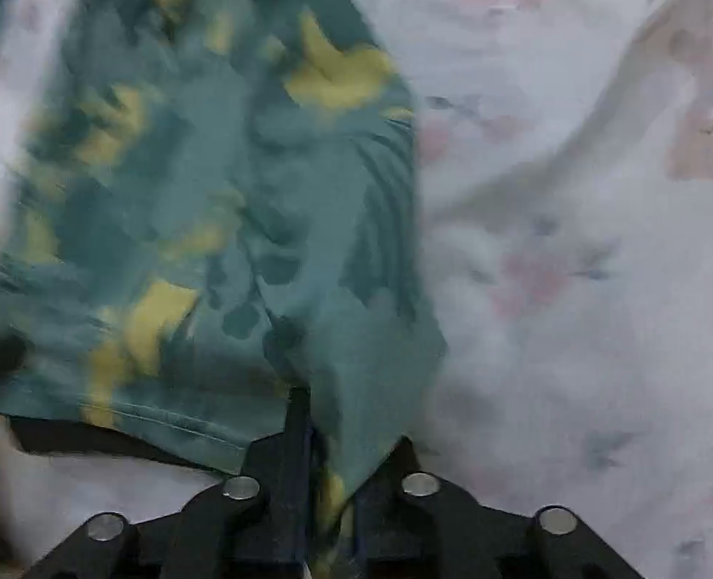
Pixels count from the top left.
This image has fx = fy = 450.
Tell me the distance from the viewpoint to the point at (212,182).
Answer: Roughly 0.175 m.
The spot at pixel (542,223) closer than the spot at pixel (50,10)? Reply YES or NO.
Answer: YES.
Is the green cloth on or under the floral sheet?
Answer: On
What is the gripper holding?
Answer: It is holding the edge of a green cloth with yellow patches.
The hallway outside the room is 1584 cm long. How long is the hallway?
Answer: The hallway is 1584 cm long.
What's the distance from my viewpoint to the bed sheet at (632,169)?
Answer: Roughly 0.133 m.
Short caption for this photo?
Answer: Gripper handling patterned fabric
